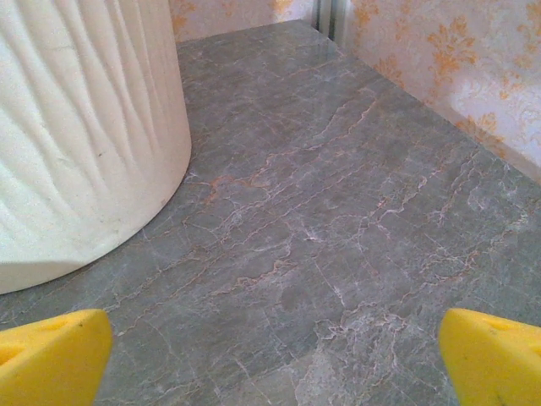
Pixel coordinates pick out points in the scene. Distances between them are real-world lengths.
The segment joining the spot at (516, 139) and the spot at (206, 220) has a length of 0.266 metres.
In the depth comparison of the spot at (361, 255) and the spot at (436, 320), the closer one is the spot at (436, 320).
Measured from the camera, the spot at (254, 326) is 0.168 metres away.
distance from the spot at (254, 326) to the spot at (436, 320) is roughly 0.093 metres
